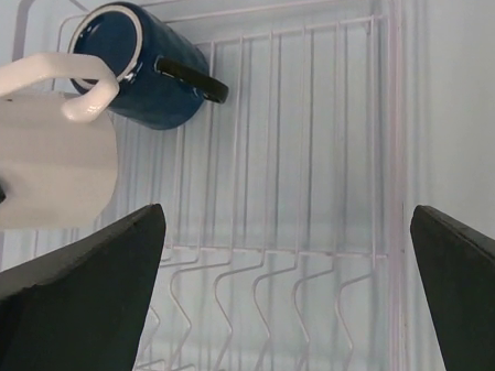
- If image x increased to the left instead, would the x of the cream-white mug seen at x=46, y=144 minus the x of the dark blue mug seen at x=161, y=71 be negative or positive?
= positive
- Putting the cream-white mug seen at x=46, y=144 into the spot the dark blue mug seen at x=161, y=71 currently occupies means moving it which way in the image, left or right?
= right
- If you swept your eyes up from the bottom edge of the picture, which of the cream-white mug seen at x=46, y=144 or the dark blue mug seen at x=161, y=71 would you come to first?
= the cream-white mug
